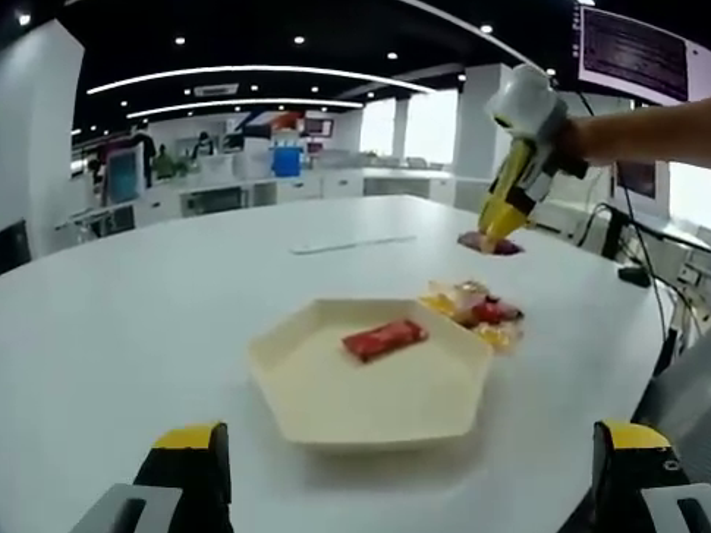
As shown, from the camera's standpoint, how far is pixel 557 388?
0.239 metres

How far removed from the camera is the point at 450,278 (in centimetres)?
49.8

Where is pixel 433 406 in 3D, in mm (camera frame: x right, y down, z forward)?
(61, 115, 230)

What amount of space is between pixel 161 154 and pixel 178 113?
117.3cm

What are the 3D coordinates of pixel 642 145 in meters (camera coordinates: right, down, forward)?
(0.290, -0.140, 0.201)

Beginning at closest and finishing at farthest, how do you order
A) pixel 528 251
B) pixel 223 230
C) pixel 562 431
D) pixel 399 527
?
pixel 399 527
pixel 562 431
pixel 528 251
pixel 223 230

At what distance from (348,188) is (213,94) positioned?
16.160 ft

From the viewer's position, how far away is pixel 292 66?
4.553 m

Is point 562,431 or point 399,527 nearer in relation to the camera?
point 399,527

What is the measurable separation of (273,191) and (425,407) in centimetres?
246.5

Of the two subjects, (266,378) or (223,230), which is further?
(223,230)

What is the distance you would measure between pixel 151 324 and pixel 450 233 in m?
0.702

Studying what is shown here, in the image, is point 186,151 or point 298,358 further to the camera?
point 186,151

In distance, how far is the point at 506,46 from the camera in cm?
281.2

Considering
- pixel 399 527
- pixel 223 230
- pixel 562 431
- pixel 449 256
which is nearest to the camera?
pixel 399 527

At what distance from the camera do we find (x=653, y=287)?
18.79 inches

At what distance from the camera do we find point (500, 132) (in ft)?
12.478

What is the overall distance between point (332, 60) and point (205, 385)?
18.828 ft

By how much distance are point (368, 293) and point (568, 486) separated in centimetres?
35.1

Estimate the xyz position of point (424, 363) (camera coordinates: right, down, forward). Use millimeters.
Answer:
(65, 95, 285)

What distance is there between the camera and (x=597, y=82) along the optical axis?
1.968 feet

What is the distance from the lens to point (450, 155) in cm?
502.1

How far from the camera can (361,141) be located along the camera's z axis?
594.5 centimetres
